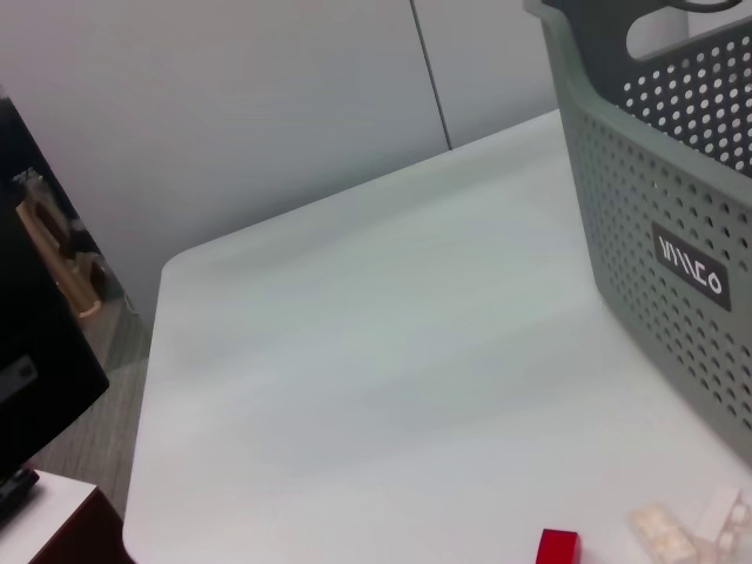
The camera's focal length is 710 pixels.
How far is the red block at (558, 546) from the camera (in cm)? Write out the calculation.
True size ≈ 1.7 cm
Edge pixels: (539, 546), (579, 546)
Apparent size = 579 − 539 = 40 px
Distance from the camera = focal length × true size / apparent size = 710 × 1.7 / 40 = 30.2 cm
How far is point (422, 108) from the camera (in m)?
0.769
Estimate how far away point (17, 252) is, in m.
0.678
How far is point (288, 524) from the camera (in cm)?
39.3
